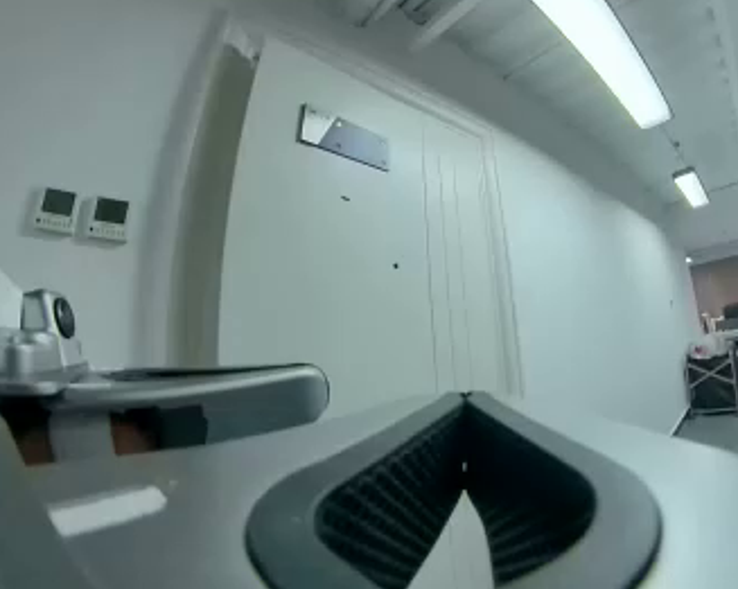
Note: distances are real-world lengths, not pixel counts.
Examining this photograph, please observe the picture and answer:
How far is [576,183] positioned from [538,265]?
0.796 metres

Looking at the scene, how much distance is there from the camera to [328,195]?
0.833 metres

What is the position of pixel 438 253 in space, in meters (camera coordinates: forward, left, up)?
(1.030, -0.213, 0.123)

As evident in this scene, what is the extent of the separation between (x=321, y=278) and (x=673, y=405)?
3228 millimetres

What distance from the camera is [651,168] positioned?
223.8cm

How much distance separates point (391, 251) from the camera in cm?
93.0

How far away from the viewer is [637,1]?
0.802 metres

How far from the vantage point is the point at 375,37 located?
3.352ft

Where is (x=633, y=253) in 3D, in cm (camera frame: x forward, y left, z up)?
(202.8, -194.9, 24.4)

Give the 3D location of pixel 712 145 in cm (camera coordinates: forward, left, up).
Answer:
(169.4, -277.4, 115.0)

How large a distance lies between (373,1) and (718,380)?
4.212 m

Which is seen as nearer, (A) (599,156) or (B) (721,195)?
(A) (599,156)

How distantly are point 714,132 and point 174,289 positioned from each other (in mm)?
3313

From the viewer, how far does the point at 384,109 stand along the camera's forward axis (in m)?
0.964

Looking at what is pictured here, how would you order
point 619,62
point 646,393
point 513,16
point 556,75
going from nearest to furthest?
point 619,62 < point 513,16 < point 556,75 < point 646,393

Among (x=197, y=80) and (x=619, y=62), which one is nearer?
(x=197, y=80)

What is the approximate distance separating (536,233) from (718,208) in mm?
3524

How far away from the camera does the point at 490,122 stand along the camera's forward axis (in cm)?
131.0

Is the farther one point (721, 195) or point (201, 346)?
point (721, 195)

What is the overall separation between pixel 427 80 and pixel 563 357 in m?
1.317

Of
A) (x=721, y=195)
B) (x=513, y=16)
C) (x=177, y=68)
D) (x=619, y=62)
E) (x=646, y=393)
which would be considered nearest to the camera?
(x=177, y=68)

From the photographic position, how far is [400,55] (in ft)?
3.536

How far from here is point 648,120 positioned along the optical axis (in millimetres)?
1182
